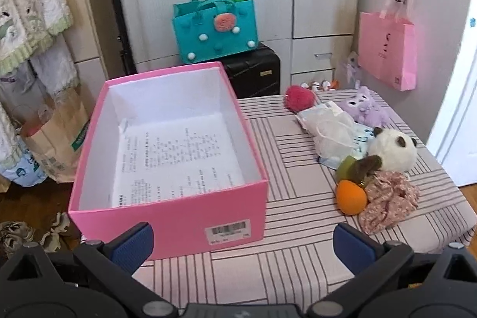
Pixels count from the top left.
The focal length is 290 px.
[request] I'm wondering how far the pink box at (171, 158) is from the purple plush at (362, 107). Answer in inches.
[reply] 14 in.
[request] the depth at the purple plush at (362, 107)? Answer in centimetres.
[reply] 50 cm.
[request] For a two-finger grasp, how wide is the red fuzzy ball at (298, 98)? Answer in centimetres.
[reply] 6 cm.
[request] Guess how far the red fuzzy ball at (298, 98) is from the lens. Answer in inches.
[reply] 21 in.
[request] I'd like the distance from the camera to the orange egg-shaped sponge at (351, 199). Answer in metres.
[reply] 0.35 m.
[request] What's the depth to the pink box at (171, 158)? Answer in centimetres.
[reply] 46 cm.
